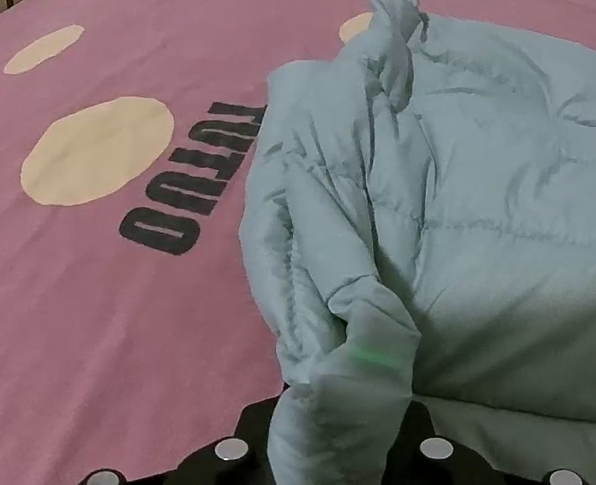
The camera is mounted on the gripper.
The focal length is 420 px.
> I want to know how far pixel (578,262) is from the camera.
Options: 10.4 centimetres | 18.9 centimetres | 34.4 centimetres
10.4 centimetres
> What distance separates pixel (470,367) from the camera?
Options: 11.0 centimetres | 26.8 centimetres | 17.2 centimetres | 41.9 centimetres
11.0 centimetres
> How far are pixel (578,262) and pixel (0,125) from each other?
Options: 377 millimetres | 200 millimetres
377 millimetres
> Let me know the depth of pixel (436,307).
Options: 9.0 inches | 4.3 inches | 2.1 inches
4.3 inches
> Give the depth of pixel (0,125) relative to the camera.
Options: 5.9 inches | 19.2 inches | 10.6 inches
10.6 inches
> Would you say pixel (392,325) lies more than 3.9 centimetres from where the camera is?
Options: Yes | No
Yes
